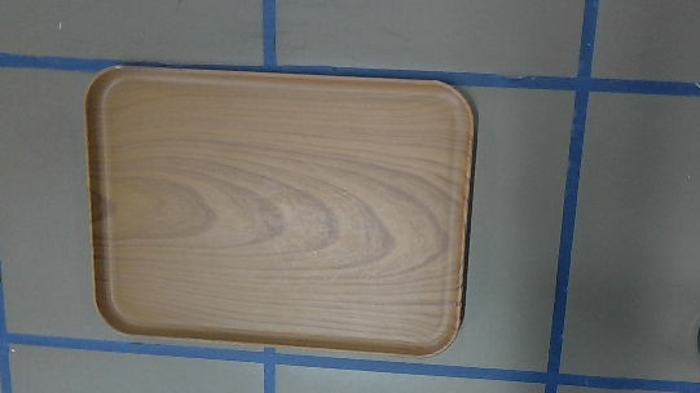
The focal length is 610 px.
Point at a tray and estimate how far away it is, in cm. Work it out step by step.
Pixel: (274, 208)
Edges: (91, 201), (465, 220)
Size in pixels = √((465 - 91)² + (220 - 201)²) = 374 px
Real size ≈ 30.7 cm
Depth = focal length × real size / size in pixels = 610 × 30.7 / 374 = 50.1 cm
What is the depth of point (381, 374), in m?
0.514
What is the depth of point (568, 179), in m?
0.472
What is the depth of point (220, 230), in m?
0.496
